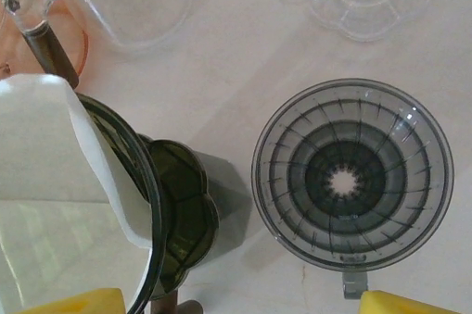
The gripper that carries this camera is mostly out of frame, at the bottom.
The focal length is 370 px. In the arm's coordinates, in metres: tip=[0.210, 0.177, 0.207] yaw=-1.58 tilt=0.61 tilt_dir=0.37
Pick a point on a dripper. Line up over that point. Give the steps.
Dripper: pixel (181, 213)
Spot straight below the gripper: (290, 256)
Offset right in the image ~ -0.057 m
Offset up in the image ~ 0.022 m
Image right, in the arm's axes = (cos(yaw), sin(yaw)) = (cos(-1.58), sin(-1.58)) = (-0.009, -1.000)
Image up, in the arm's axes = (-sin(yaw), cos(yaw)) = (1.000, -0.009)
Move = offset right * image right + offset up * image up = -0.057 * (-0.009, -1.000) + 0.022 * (1.000, -0.009) = (0.023, 0.057) m
New position = tip + move = (0.210, 0.177) + (0.023, 0.057) = (0.233, 0.234) m
Length of the move = sqrt(0.023**2 + 0.057**2) = 0.061 m
Lined up before the move (within 0.02 m)? 0.061 >= 0.02, so no
